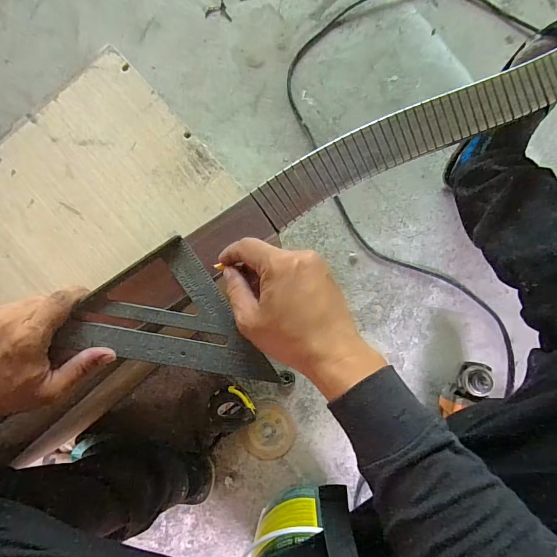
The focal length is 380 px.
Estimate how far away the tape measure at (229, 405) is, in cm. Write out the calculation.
Edge pixels: (207, 410), (256, 410)
Real size ≈ 8.2 cm
Size in pixels = 256 - 207 = 49 px
Depth = focal length × real size / size in pixels = 380 × 8.2 / 49 = 63.6 cm
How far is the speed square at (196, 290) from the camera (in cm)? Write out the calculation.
Edge pixels: (51, 348), (286, 371)
Real size ≈ 23.4 cm
Size in pixels = √((286 - 51)² + (371 - 348)²) = 236 px
Depth = focal length × real size / size in pixels = 380 × 23.4 / 236 = 37.7 cm
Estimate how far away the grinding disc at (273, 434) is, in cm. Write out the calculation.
Edge pixels: (270, 401), (270, 460)
Real size ≈ 10.4 cm
Size in pixels = 460 - 401 = 59 px
Depth = focal length × real size / size in pixels = 380 × 10.4 / 59 = 67.0 cm
